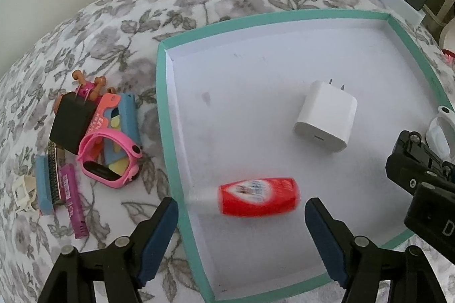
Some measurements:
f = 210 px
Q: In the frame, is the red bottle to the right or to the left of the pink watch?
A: right
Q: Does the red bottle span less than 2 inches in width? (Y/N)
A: Y.
